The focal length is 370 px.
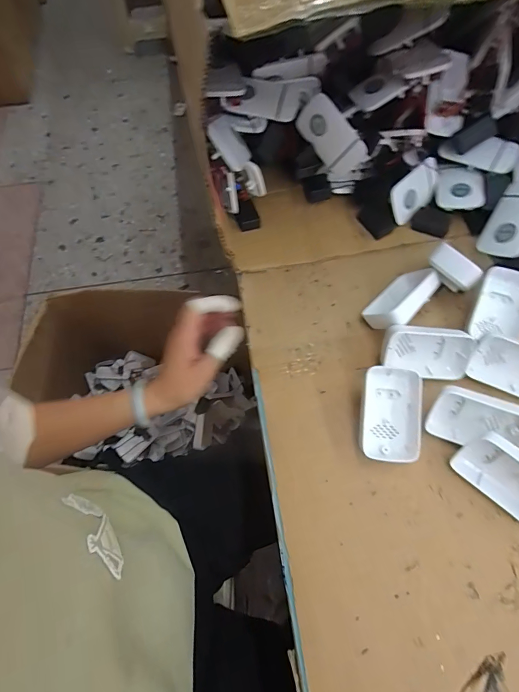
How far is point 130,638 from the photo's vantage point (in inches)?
10.55

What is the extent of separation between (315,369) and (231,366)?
2.469 ft

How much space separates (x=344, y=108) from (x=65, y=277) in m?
1.28

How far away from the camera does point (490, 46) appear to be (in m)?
0.46

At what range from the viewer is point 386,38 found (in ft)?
1.50

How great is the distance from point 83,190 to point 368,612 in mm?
1865

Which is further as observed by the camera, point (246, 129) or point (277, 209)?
point (277, 209)

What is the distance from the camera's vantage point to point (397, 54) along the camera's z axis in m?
0.47

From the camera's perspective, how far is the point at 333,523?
0.37m

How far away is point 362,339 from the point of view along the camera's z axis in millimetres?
462

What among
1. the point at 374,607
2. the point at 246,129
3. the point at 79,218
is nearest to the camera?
the point at 374,607

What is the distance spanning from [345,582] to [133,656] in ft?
0.63

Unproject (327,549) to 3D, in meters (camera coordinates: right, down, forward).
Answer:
(0.067, 0.202, 0.363)

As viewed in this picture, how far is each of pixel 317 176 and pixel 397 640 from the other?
0.57 m

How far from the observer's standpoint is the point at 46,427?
0.40m

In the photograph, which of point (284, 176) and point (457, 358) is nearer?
point (457, 358)

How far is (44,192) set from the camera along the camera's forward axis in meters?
1.67

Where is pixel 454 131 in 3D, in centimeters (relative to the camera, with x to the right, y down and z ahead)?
(26.7, -29.5, 50.3)

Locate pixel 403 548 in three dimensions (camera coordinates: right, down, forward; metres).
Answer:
(0.141, 0.198, 0.359)

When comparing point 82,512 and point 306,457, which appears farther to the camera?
point 306,457

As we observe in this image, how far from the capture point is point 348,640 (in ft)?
1.08

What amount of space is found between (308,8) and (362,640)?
1.678ft

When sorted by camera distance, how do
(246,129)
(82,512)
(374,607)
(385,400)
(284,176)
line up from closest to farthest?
1. (82,512)
2. (374,607)
3. (385,400)
4. (246,129)
5. (284,176)
